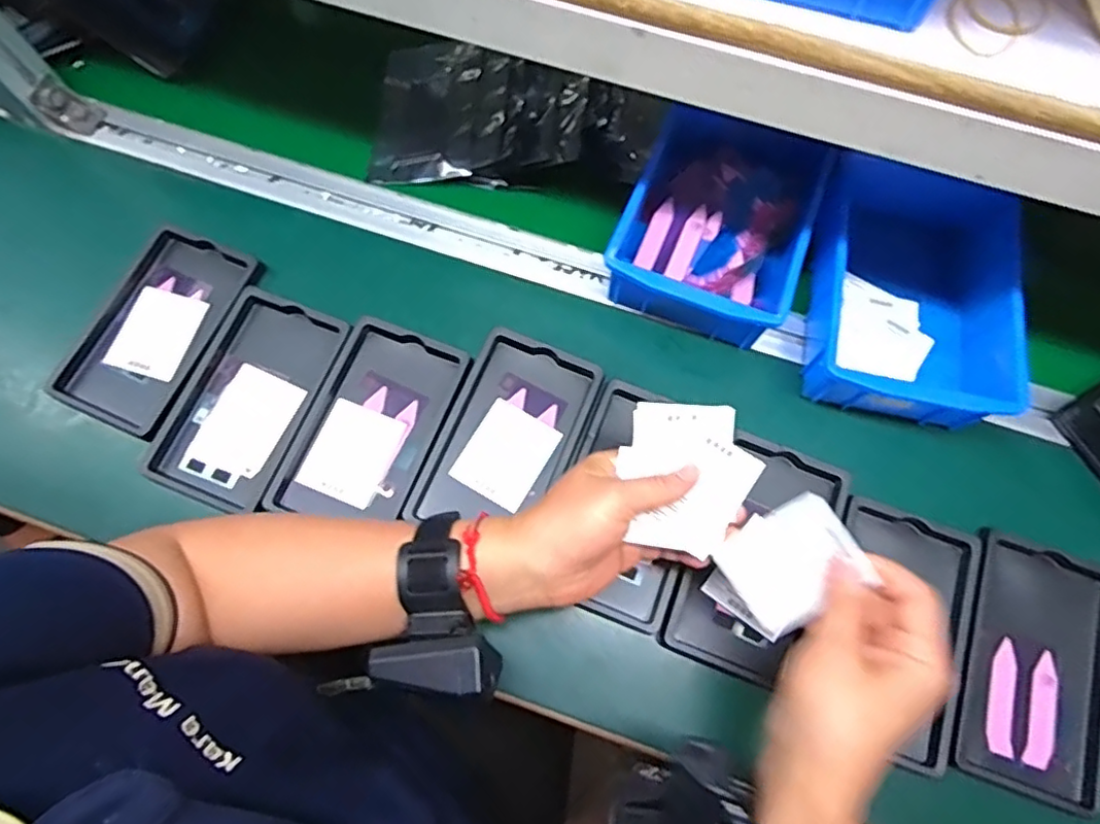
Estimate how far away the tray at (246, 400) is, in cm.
47.9
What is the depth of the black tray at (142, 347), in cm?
49.7
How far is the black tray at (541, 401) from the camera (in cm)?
46.9
